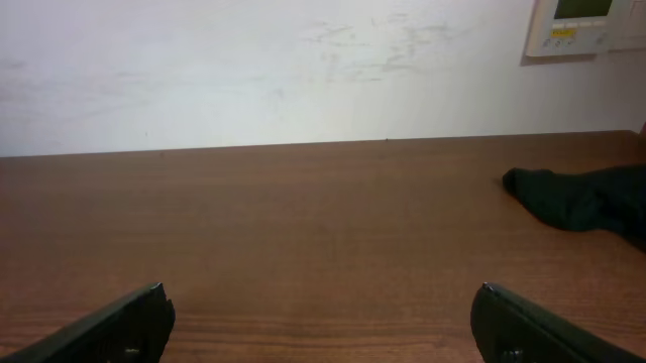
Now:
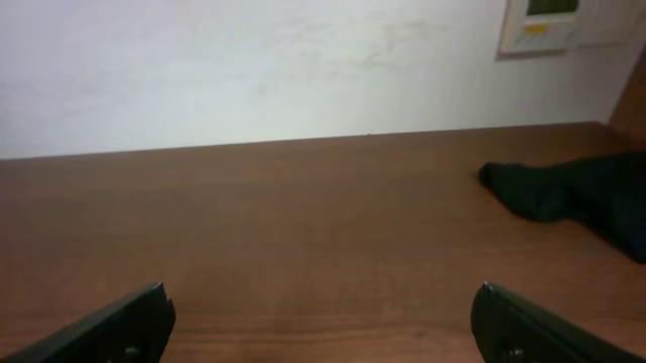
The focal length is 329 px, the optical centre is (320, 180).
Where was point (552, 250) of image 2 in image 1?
[585, 261]
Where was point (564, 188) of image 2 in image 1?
[597, 196]
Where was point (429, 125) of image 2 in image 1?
[450, 131]
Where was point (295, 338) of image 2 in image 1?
[308, 342]
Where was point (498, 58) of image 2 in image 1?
[523, 63]
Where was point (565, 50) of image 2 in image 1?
[596, 55]
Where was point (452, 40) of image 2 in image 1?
[475, 44]
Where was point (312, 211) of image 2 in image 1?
[328, 213]
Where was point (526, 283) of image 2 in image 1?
[557, 295]
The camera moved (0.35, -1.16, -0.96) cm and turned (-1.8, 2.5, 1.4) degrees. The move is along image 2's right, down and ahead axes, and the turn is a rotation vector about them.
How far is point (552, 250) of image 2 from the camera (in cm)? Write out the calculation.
Same point in image 1: (585, 261)
Lens distortion: small
Without the rotation = (585, 261) rotated by (1.8, -2.5, -1.4) degrees = (562, 242)
Parallax in x = 562 − 552 = 10 px
Pixels from centre = 562 − 320 = 242 px
Depth = (focal length × move right − pixels from centre × move ahead) / parallax = (329 × 0.35 − 242 × (-0.96)) / 10 = (115.15 − (-232.32)) / 10 = 347.47 / 10 = 34.7 cm
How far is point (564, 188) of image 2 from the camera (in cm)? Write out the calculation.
Same point in image 1: (597, 196)
Lens distortion: small
Without the rotation = (597, 196) rotated by (1.8, -2.5, -1.4) degrees = (573, 179)
Parallax in x = 573 − 564 = 9 px, too small to triangulate
Depth ≈ 40.6 cm
